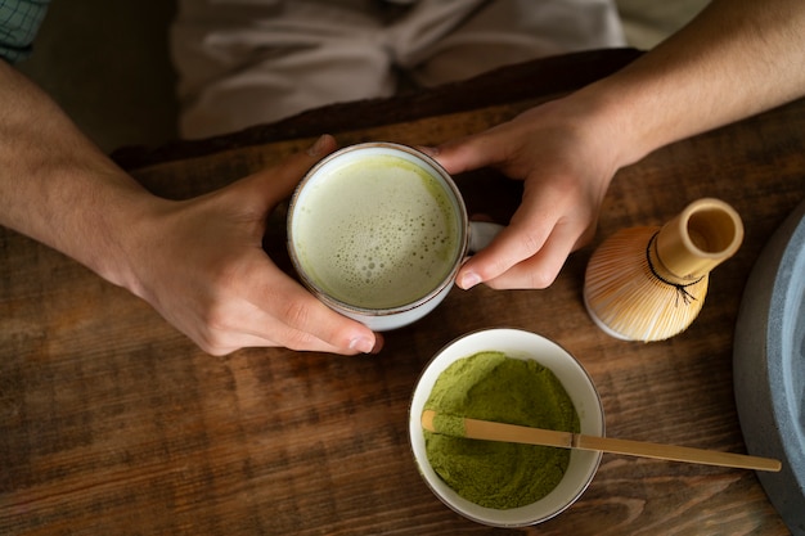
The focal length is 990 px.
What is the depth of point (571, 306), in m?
0.534
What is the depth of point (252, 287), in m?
0.485
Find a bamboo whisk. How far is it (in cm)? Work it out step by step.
Location: (660, 271)
Opposite edges: (596, 321), (736, 212)
Apparent size = sqrt((736 - 596)^2 + (321 - 212)^2) = 177 px
Actual size: about 8.6 cm
Distance from the camera = focal length * actual size / apparent size = 990 * 8.6 / 177 = 48.1 cm
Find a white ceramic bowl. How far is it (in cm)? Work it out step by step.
Location: (571, 386)
Opposite edges: (494, 329), (538, 522)
Apparent size = sqrt((538 - 494)^2 + (522 - 329)^2) = 198 px
Actual size: about 9.6 cm
Distance from the camera = focal length * actual size / apparent size = 990 * 9.6 / 198 = 48.0 cm
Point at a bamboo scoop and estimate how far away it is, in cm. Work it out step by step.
Location: (587, 441)
Opposite edges: (422, 420), (779, 467)
Apparent size = sqrt((779 - 422)^2 + (467 - 420)^2) = 360 px
Actual size: about 17.3 cm
Distance from the camera = focal length * actual size / apparent size = 990 * 17.3 / 360 = 47.6 cm
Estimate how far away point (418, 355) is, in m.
0.528
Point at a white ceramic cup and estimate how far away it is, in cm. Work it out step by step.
Location: (381, 233)
Opposite edges: (291, 202), (463, 259)
Apparent size = sqrt((463 - 291)^2 + (259 - 202)^2) = 181 px
Actual size: about 8.8 cm
Distance from the camera = focal length * actual size / apparent size = 990 * 8.8 / 181 = 48.1 cm
